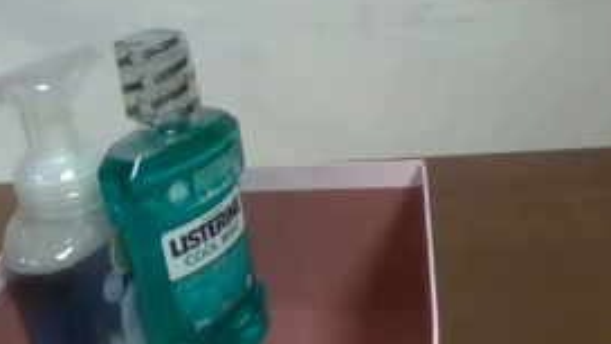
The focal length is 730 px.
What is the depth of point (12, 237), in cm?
31.8
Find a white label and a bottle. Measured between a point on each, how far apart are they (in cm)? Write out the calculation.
White label: at (196, 243), depth ≈ 33.5 cm
Bottle: at (171, 169), depth ≈ 31.4 cm
Offset across the image ≈ 3.3 cm
Depth offset = 33.5 − 31.4 = 2.1 cm
Distance = √(offset across the image² + depth offset²) = √(3.3² + 2.1²) = 3.9 cm
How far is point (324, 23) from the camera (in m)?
0.572
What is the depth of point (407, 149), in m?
0.625
